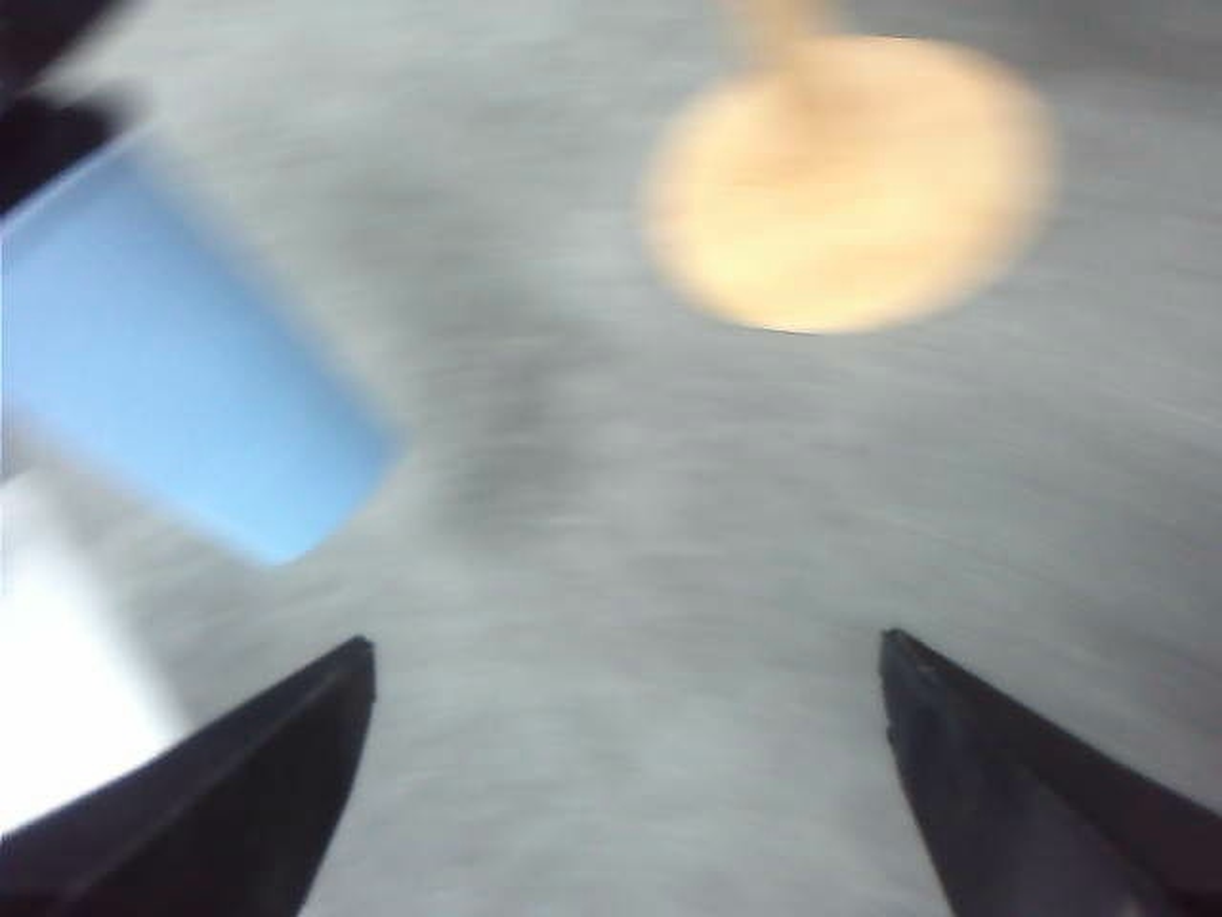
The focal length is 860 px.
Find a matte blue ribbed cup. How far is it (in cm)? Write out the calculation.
Position in the image: (155, 362)
Edge pixels: (11, 215), (310, 547)
Apparent size = √((310 - 11)² + (547 - 215)²) = 447 px
True size ≈ 10.9 cm
Distance from the camera = focal length × true size / apparent size = 860 × 10.9 / 447 = 21.0 cm
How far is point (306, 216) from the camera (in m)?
0.510
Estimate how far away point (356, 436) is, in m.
0.245
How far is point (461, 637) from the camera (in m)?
0.332
